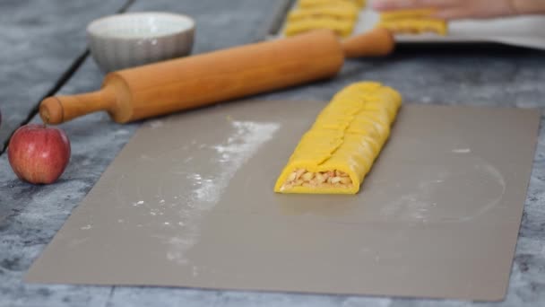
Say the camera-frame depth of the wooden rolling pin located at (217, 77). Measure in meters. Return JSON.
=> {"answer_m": 1.71}
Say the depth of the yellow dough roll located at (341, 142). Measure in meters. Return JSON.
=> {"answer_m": 1.51}
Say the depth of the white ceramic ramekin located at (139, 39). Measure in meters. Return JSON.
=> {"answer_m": 1.76}
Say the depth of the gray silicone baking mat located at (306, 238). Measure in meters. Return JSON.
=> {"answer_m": 1.36}
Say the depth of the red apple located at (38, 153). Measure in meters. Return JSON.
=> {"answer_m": 1.48}
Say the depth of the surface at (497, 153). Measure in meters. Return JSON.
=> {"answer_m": 1.55}
